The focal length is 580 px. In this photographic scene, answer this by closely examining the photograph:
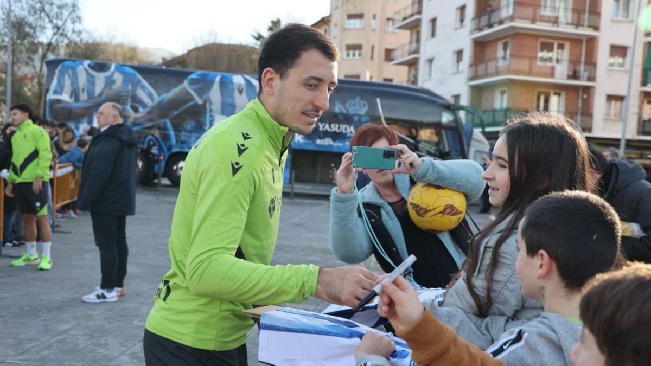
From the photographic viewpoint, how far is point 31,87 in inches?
1492

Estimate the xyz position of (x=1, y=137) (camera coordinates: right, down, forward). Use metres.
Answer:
(-5.15, -0.72, 9.23)

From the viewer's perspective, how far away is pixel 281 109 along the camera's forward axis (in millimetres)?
2168

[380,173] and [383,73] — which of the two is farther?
[383,73]

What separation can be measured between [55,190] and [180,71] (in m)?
10.0

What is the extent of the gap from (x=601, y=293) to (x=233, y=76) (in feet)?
65.9

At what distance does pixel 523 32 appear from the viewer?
35.6m

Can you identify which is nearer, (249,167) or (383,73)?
(249,167)

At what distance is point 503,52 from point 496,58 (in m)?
0.58

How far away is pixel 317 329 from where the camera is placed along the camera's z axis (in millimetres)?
1871

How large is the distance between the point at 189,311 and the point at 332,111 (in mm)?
18507

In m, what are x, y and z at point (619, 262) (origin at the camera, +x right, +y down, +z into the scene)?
(0.95, 0.26, 1.88)

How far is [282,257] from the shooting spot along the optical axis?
906cm

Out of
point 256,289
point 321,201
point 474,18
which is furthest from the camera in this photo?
point 474,18

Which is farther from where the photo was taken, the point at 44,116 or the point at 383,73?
the point at 383,73

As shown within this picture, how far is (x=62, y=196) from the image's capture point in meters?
12.2

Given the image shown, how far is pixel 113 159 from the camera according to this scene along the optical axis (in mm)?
6430

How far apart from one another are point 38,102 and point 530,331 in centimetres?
4085

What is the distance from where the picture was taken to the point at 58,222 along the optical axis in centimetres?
1224

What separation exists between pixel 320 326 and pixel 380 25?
180 ft

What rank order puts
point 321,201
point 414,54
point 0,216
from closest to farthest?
point 0,216 → point 321,201 → point 414,54

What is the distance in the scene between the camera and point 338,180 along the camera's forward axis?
2.89 meters

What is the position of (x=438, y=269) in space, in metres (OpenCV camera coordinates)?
(0.61, 0.47, 3.12)
